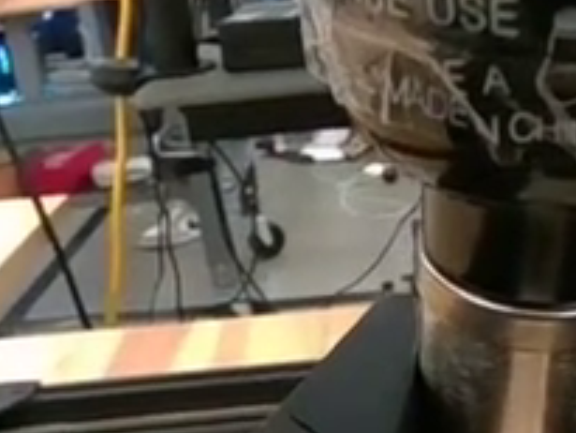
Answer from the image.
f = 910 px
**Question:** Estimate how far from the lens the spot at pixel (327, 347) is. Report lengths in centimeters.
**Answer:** 56 centimeters

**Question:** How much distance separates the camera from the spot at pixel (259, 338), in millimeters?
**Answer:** 584 millimeters

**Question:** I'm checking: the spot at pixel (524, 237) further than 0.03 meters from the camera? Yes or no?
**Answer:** Yes

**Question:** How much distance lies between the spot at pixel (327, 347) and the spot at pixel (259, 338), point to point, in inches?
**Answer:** 2 inches

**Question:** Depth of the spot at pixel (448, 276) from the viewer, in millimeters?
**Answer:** 77 millimeters

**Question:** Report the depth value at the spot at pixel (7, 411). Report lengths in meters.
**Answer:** 0.54 meters

